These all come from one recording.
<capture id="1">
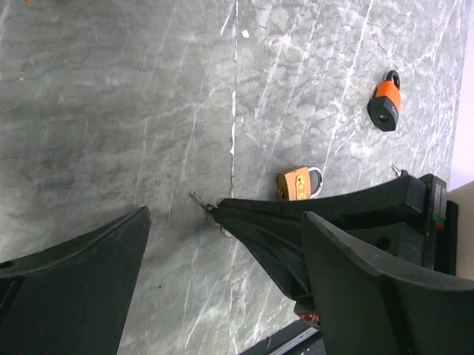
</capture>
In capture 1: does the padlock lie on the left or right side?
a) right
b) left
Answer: a) right
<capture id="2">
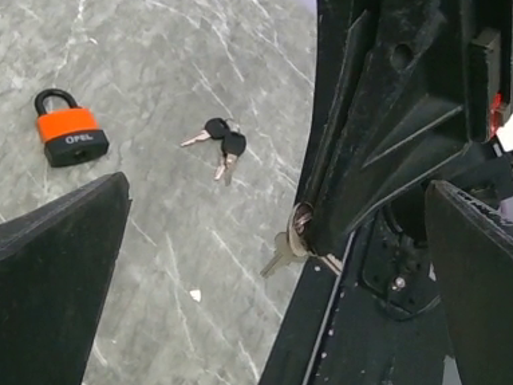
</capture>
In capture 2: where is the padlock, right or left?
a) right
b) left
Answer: b) left
